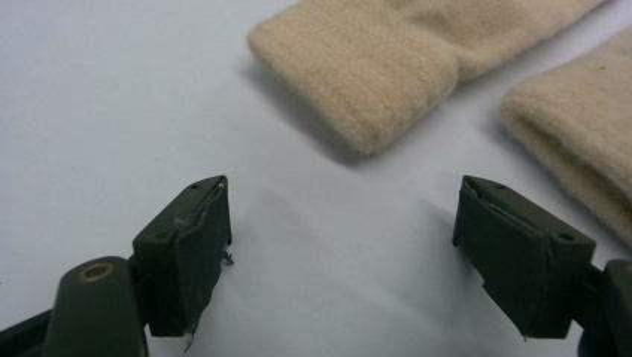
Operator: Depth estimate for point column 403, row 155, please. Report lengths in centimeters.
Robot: About 11.9 centimeters from the camera.
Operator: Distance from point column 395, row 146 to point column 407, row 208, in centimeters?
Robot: approx 2.5 centimeters
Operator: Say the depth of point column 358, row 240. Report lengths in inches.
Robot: Maybe 4.1 inches.
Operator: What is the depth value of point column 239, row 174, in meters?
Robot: About 0.115 meters.
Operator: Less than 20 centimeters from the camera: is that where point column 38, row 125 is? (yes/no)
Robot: yes
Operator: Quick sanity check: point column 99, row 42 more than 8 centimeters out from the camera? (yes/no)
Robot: yes
